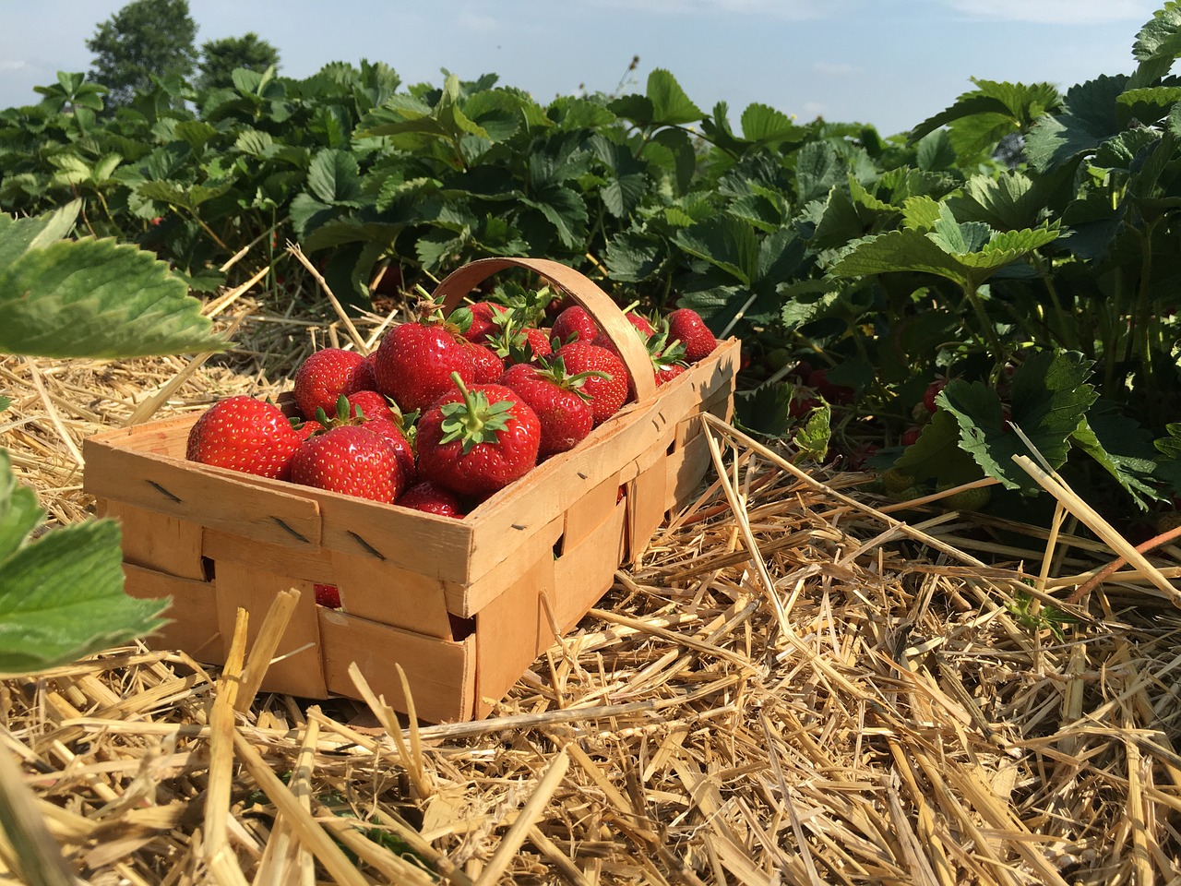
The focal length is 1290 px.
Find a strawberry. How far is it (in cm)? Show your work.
Location: (477, 438)
Edge pixels: (418, 458), (538, 422)
Apparent size = √((538 − 418)² + (458 − 422)²) = 125 px
True size ≈ 5.0 cm
Depth = focal length × true size ÷ apparent size = 1290 × 5.0 ÷ 125 = 51.6 cm
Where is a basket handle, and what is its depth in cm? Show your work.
Location: (578, 294)
Edge pixels: (468, 264), (650, 358)
Apparent size = √((650 − 468)² + (358 − 264)²) = 205 px
True size ≈ 9.7 cm
Depth = focal length × true size ÷ apparent size = 1290 × 9.7 ÷ 205 = 61.0 cm
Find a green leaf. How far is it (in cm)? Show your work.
Location: (1031, 413)
Edge pixels: (961, 448), (1091, 372)
Apparent size = √((1091 − 961)² + (448 − 372)²) = 151 px
True size ≈ 7.2 cm
Depth = focal length × true size ÷ apparent size = 1290 × 7.2 ÷ 151 = 61.5 cm
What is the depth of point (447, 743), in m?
0.500
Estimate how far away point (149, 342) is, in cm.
33.6
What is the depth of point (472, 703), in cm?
49.5
